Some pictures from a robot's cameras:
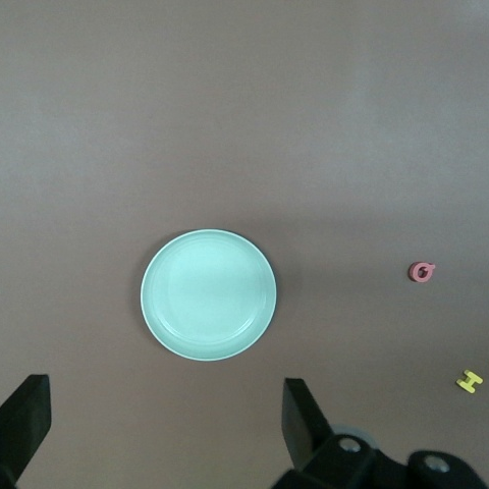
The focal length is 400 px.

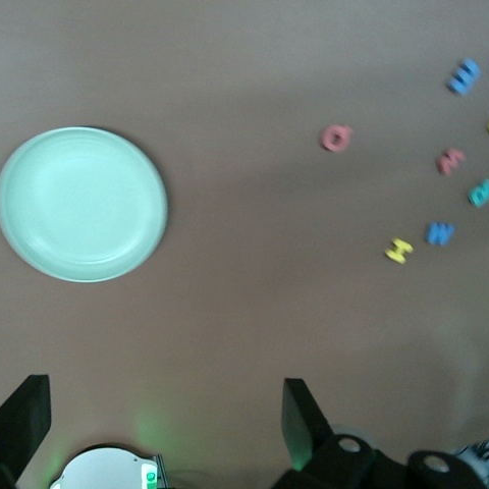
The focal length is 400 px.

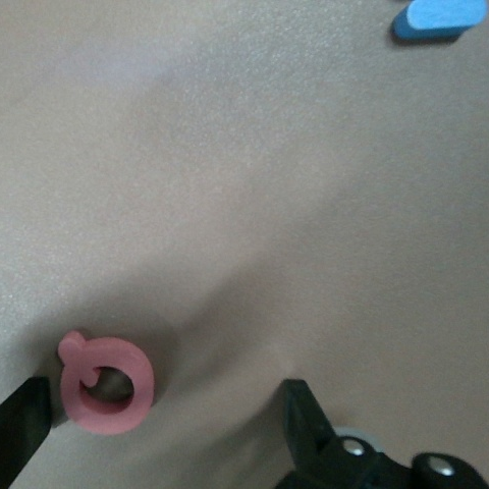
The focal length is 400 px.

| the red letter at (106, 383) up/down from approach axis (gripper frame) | 1.7 cm up |
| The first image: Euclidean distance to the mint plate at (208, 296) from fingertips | 43.8 cm |
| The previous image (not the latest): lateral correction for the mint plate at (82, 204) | 13.1 cm to the left |
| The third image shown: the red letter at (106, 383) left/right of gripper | left |
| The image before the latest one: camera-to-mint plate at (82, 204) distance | 50.6 cm |
